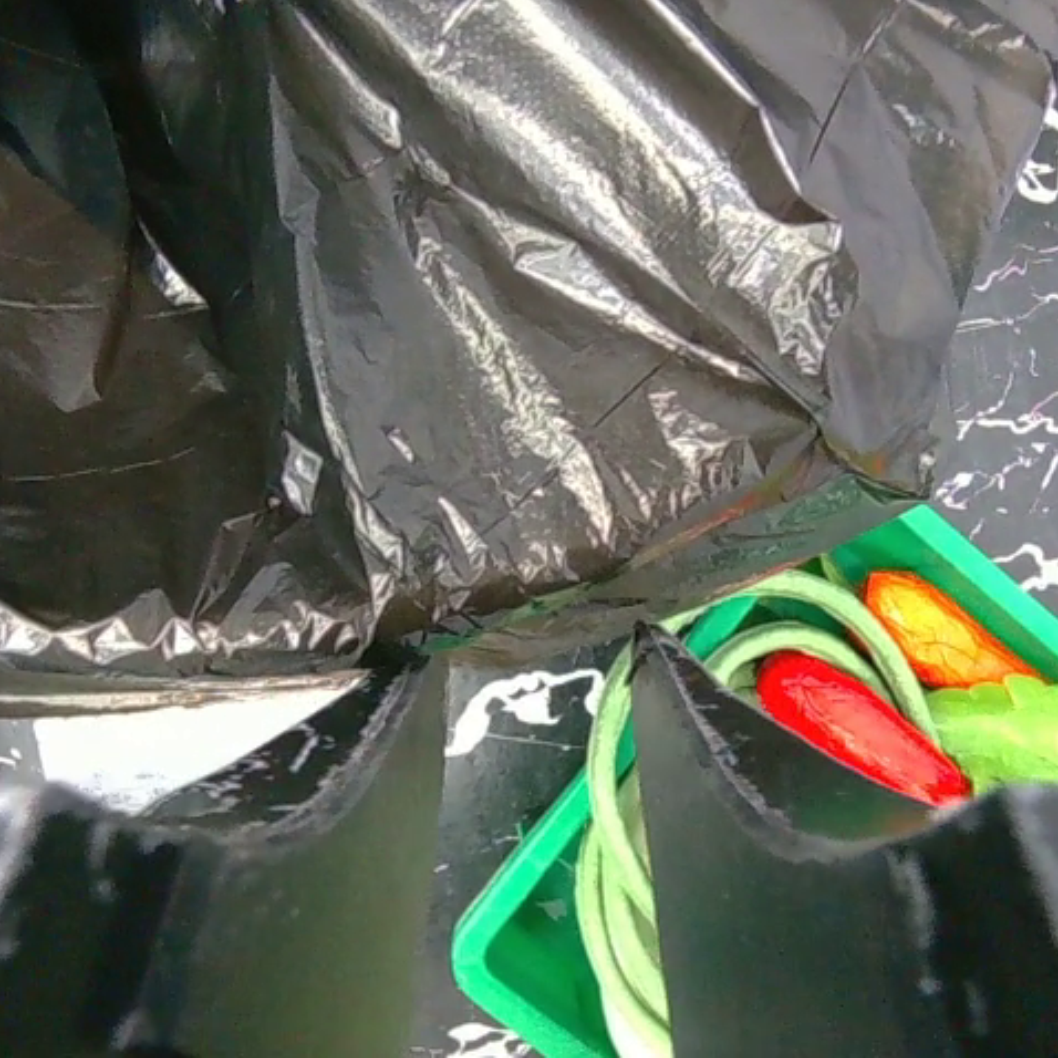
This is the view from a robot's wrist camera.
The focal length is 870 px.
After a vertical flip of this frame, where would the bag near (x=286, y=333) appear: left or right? left
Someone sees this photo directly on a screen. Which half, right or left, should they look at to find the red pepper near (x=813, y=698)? right
